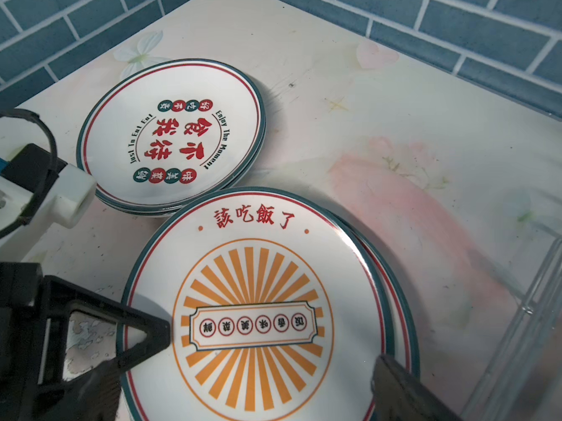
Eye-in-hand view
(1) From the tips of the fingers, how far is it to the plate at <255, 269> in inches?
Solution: 5.1in
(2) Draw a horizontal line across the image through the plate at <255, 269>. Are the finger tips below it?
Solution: yes
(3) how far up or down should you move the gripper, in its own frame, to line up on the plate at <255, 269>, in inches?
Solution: down by 2.0in
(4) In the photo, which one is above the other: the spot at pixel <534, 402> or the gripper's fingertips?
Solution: the gripper's fingertips
